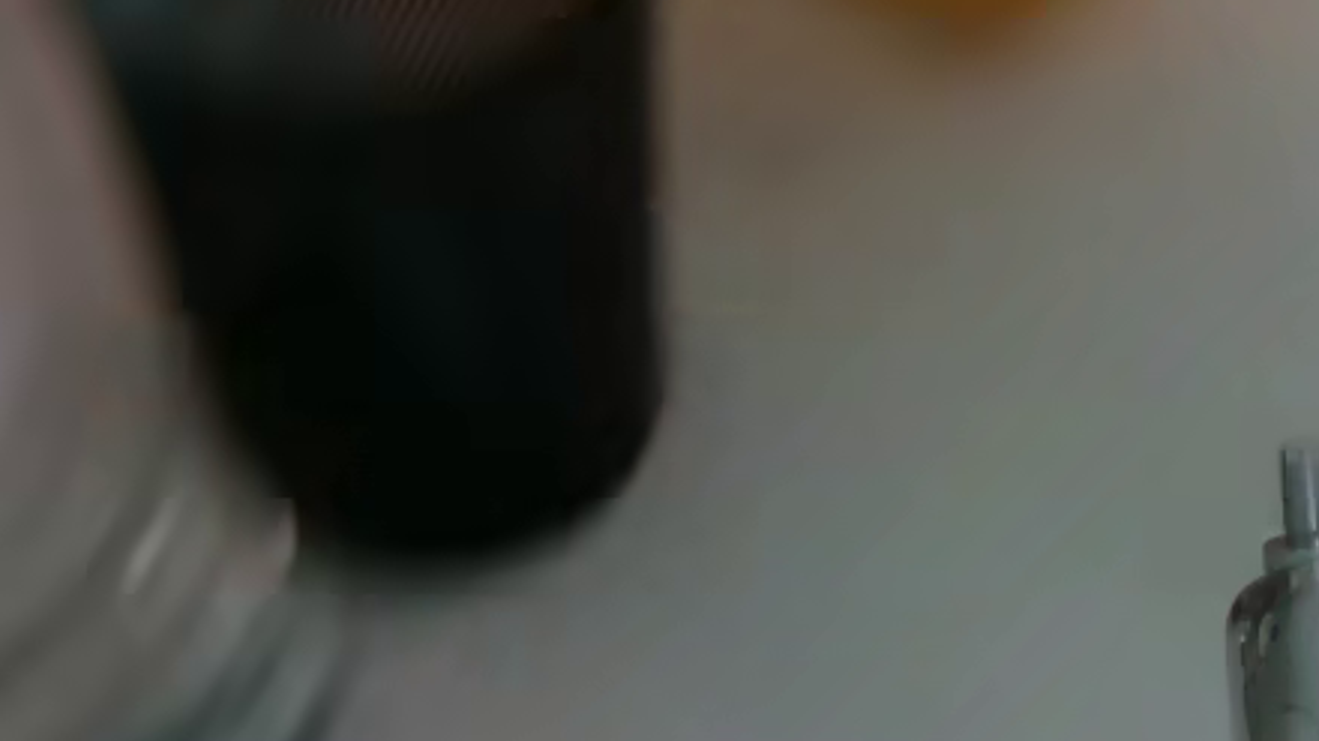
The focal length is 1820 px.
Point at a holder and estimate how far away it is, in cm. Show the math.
Location: (412, 187)
Opposite edges: (154, 192), (652, 192)
Size in pixels = 652 − 154 = 498 px
Physical size ≈ 7.1 cm
Distance = focal length × physical size / size in pixels = 1820 × 7.1 / 498 = 25.9 cm
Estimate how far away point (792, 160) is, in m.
0.361
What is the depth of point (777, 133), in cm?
36.4
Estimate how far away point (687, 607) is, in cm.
31.0
